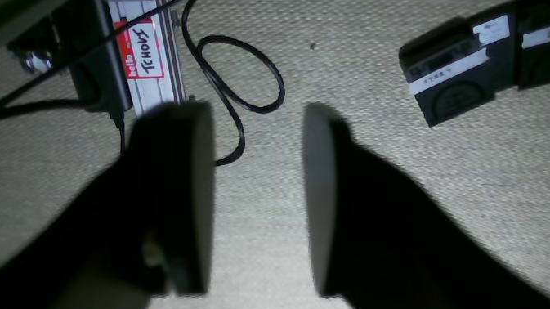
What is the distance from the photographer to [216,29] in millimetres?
661

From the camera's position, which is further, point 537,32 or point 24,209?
point 24,209

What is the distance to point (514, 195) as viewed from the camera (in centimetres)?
80.3

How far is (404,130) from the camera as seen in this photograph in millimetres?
743

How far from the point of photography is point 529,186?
0.79 m

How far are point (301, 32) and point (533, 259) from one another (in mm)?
646

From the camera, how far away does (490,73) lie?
576 mm

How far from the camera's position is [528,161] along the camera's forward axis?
76.4cm

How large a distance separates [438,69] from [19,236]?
0.90 m

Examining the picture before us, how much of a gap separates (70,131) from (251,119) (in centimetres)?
33.9

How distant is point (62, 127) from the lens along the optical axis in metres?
0.80

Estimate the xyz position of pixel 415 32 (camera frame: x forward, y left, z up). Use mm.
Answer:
(657, -200, 174)

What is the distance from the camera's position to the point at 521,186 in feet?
2.60

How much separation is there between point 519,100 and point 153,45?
1.801 ft

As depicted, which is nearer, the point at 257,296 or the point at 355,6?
the point at 355,6

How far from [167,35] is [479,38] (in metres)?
0.38

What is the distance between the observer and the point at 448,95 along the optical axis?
23.26 inches

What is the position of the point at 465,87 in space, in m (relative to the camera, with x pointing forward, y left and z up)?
(0.585, -0.242, 0.085)

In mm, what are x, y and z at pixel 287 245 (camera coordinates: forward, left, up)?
(901, -23, -184)

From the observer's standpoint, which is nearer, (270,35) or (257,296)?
(270,35)
